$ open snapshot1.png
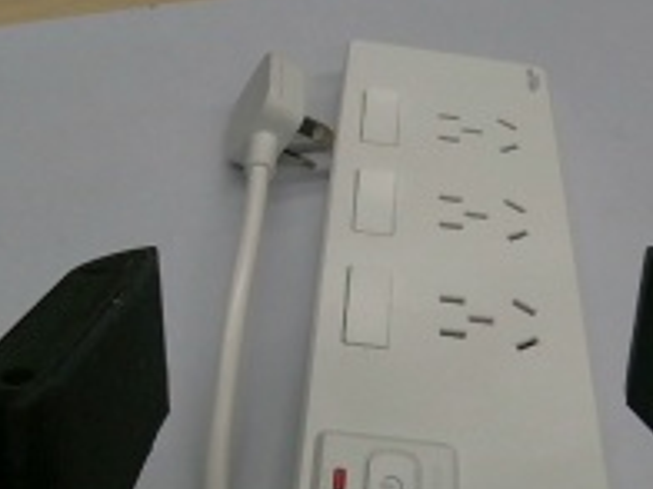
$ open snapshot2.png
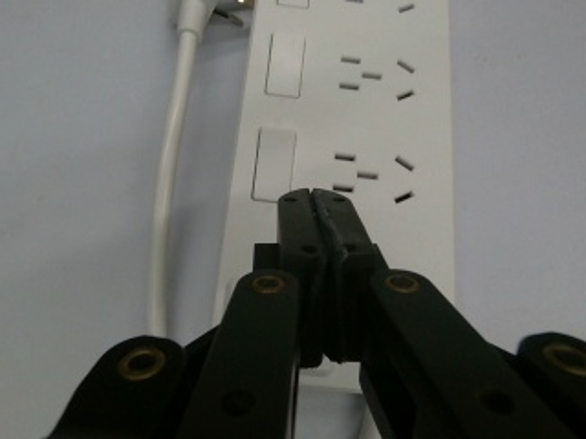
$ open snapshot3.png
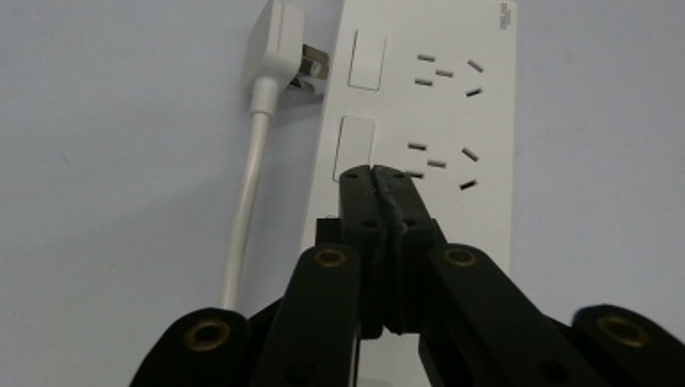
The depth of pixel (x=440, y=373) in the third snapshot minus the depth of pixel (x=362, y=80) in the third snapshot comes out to -100 millimeters.
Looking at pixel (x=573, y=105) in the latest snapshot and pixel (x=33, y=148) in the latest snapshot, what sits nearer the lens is pixel (x=33, y=148) in the latest snapshot.
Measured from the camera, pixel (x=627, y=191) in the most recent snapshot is 196 millimeters away.
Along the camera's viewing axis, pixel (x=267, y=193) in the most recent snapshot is 180 millimeters out.
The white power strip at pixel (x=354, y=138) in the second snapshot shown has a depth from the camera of 156 millimeters.
